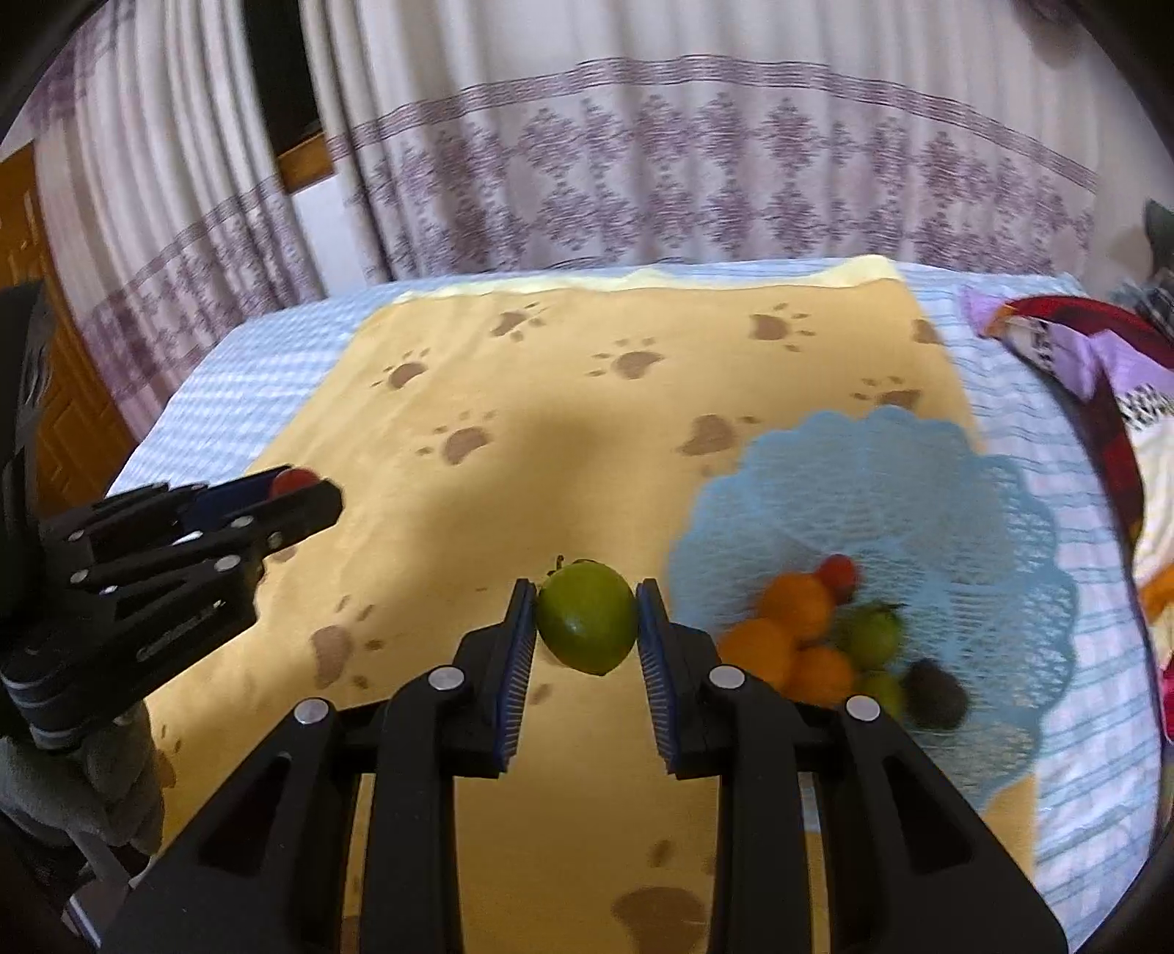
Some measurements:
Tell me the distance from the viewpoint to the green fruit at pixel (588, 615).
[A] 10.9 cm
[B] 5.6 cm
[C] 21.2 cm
[A] 10.9 cm
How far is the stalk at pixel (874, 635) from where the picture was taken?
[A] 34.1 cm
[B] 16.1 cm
[B] 16.1 cm
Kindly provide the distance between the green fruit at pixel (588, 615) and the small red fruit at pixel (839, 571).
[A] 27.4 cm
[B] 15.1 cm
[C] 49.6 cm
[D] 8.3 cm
[B] 15.1 cm
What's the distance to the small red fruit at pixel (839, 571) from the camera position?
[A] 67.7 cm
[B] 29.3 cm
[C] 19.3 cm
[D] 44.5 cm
[C] 19.3 cm
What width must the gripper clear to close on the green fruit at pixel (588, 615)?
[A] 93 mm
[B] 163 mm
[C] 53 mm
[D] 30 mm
[D] 30 mm
